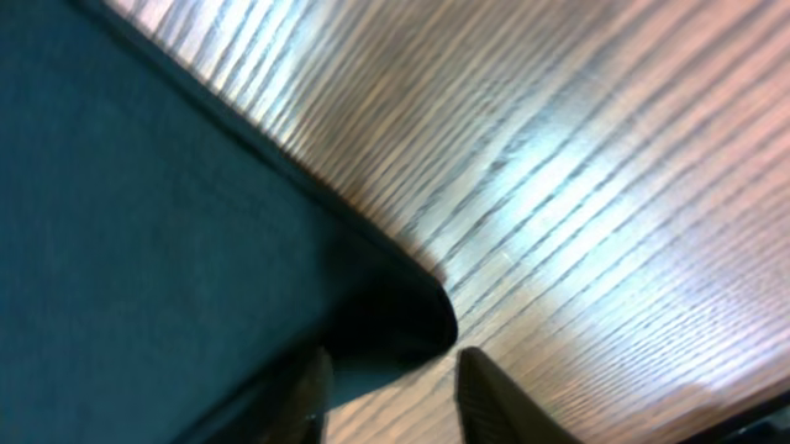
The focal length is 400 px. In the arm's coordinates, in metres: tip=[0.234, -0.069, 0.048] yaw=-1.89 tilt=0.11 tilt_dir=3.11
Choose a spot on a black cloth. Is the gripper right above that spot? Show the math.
Black cloth: at (193, 265)
Spot straight below the gripper: (386, 237)
Error right in the picture ≈ -0.071 m
Error up in the picture ≈ -0.011 m
Picture right, in the arm's axes = (cos(yaw), sin(yaw)) = (cos(-1.89), sin(-1.89)) = (-0.314, -0.949)
Picture up, in the arm's axes = (-sin(yaw), cos(yaw)) = (0.949, -0.314)
Move = error right * picture right + error up * picture up = -0.071 * (-0.314, -0.949) + (-0.011) * (0.949, -0.314) = (0.012, 0.071) m
Goal = tip + move = (0.234, -0.069) + (0.012, 0.071) = (0.246, 0.002) m
Length of the move = sqrt(0.012^2 + 0.071^2) = 0.072 m
Lined up (within 0.02 m)? 0.072 >= 0.02, so no
